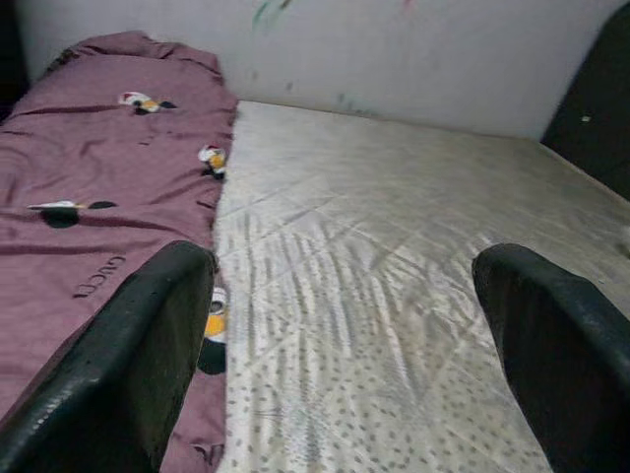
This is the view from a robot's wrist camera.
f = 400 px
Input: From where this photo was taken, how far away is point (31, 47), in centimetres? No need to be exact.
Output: 116 centimetres
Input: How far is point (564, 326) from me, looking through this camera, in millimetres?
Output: 69 millimetres
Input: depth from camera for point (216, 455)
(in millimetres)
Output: 398 millimetres
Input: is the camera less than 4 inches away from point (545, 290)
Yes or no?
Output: yes
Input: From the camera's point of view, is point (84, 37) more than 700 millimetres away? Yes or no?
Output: yes
